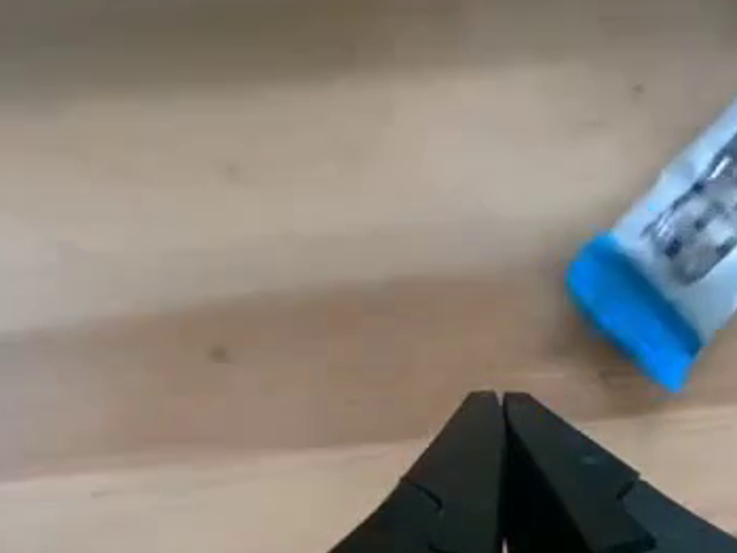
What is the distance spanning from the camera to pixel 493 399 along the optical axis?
0.101 meters

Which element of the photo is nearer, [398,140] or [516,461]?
[516,461]

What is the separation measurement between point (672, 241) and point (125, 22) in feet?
0.359

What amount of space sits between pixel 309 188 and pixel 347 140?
12 mm

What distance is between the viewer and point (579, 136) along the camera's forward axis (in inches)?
5.16

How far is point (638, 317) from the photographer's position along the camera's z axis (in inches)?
5.03

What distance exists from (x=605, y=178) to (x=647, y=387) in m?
0.044

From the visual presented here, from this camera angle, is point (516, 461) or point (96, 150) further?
point (96, 150)

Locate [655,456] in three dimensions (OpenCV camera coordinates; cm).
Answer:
(6.0, 3.8, 13.6)

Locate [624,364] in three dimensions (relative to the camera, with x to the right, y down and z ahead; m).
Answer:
(0.052, 0.018, 0.134)

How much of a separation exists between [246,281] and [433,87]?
5.2cm

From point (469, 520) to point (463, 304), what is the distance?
0.073 metres

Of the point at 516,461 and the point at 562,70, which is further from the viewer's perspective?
the point at 562,70

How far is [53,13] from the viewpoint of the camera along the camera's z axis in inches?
5.20

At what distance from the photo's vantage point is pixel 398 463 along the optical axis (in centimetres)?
13.7

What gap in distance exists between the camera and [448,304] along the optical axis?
0.134 m

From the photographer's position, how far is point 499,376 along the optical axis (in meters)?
0.135

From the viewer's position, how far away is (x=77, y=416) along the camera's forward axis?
0.453ft

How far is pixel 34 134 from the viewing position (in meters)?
0.134

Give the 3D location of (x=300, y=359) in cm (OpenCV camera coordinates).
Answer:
(-1.3, 1.6, 13.6)

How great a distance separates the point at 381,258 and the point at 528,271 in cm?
2.9
